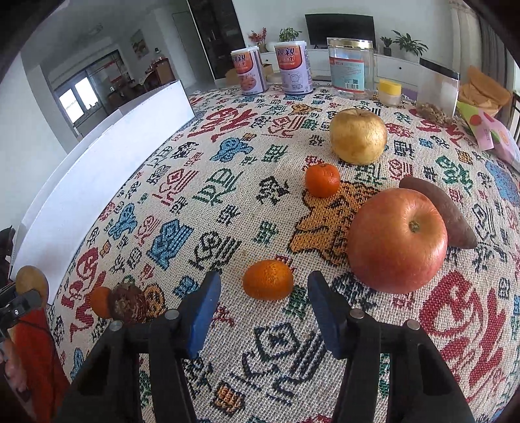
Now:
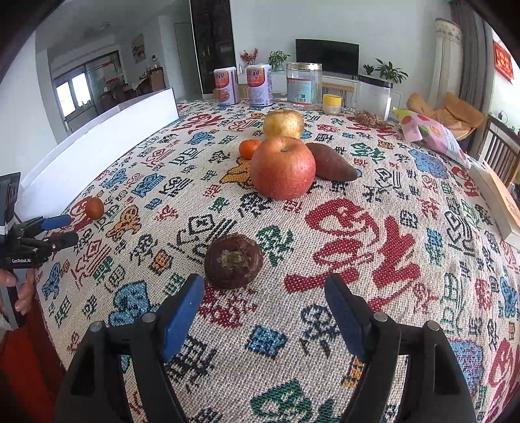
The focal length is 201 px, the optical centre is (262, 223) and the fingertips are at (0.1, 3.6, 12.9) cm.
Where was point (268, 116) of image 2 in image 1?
[337, 121]
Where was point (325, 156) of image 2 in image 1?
[445, 211]
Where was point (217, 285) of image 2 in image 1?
out of view
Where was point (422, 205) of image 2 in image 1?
[516, 266]
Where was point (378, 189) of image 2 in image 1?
[485, 252]
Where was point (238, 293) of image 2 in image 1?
out of view
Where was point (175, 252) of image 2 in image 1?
[245, 389]
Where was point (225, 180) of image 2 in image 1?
[297, 246]
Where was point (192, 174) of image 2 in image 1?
[236, 227]
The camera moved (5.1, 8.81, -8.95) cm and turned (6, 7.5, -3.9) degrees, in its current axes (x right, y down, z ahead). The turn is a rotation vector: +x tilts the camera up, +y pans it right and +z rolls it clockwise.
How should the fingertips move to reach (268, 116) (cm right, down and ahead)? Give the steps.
In image 1: (337, 121)
Lens distortion: too large to triangulate
Depth by eye ≈ 27.7 cm
Right of the camera ≈ 0.8 cm
Down from the camera ≈ -16.4 cm
Offset = (right, down, depth) − fingertips = (0.8, -16.4, 27.7) − (0.1, 3.6, 12.9) = (0.7, -20.0, 14.8) cm
If I closed now, would that point be between the fingertips? no
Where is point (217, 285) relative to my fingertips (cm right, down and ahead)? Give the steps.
In image 1: out of view, so can't triangulate
Depth by eye ≈ 13.5 cm
Right of the camera ≈ -3.2 cm
Down from the camera ≈ 4.4 cm
Offset = (right, down, depth) − fingertips = (-3.2, 4.4, 13.5) − (0.1, 3.6, 12.9) = (-3.3, 0.8, 0.6) cm
If I closed now, would that point be between the fingertips? maybe
